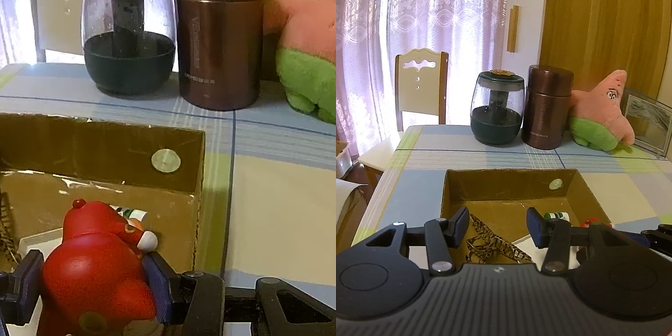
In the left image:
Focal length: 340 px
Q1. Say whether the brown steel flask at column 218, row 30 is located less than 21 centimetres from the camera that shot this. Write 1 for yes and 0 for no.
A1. 0

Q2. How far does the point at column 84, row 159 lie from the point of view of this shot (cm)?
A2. roughly 30.3 centimetres

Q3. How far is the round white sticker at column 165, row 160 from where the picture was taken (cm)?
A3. roughly 29.5 centimetres

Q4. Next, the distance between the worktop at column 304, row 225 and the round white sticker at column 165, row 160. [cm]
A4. roughly 13.2 centimetres

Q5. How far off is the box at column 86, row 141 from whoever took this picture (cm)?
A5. roughly 29.4 centimetres

